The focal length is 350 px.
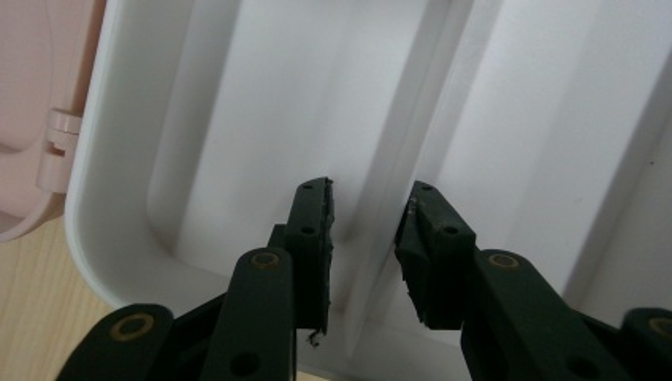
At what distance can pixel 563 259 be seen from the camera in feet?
0.588

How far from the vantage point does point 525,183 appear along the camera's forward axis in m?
0.173

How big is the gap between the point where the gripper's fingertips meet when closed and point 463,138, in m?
0.084

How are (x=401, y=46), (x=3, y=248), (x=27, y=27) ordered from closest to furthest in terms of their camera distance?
(x=401, y=46) → (x=27, y=27) → (x=3, y=248)

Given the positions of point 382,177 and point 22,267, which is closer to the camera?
point 382,177

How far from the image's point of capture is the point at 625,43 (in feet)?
0.530

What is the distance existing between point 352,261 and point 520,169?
0.096 m

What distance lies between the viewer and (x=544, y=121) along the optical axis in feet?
0.551

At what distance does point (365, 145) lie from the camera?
16.5 cm

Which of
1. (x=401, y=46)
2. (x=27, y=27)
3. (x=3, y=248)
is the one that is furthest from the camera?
(x=3, y=248)

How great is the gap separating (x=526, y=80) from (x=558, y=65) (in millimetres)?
16

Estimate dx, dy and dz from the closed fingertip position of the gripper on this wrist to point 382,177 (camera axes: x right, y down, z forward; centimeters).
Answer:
(1.3, -1.4, 5.6)

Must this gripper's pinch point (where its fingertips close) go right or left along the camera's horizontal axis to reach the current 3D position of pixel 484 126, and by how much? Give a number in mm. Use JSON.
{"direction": "right", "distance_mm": 63}

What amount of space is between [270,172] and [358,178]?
0.043 meters

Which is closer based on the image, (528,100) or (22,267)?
(528,100)

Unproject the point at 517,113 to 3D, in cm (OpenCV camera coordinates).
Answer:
(8.9, -3.8, 16.7)

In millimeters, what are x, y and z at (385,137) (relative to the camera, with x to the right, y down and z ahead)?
(24, -26, 166)

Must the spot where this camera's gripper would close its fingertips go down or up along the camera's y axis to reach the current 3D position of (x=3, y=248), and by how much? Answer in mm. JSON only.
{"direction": "down", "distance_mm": 30}

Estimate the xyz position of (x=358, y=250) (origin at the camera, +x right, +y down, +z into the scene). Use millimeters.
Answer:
(11, 30, 174)

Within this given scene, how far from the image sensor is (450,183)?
6.80 inches

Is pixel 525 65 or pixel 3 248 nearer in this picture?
pixel 525 65

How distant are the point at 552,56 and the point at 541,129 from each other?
3.4 cm

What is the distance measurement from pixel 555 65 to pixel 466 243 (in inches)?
5.26

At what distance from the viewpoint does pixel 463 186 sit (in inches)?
6.82

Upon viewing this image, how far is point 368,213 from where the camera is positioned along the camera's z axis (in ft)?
0.565

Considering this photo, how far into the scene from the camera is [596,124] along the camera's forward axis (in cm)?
16.8

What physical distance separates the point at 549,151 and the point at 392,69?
0.291 feet
